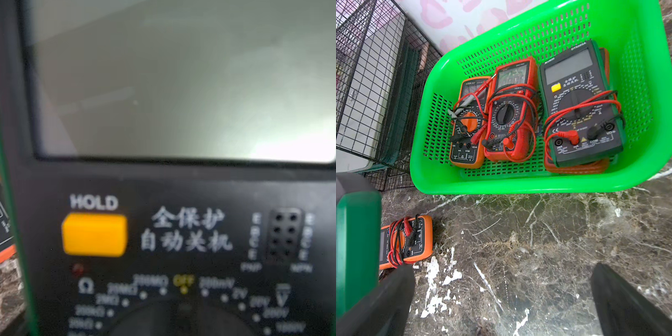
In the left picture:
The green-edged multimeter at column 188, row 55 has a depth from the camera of 1.8 in.
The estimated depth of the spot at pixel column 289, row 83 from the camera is 1.8 in.
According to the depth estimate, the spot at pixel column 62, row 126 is 1.9 in from the camera.
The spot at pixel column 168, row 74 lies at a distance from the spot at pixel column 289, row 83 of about 0.8 in.
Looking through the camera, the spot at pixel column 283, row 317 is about 2.3 in away.
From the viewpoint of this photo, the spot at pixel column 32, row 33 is 1.8 in away.
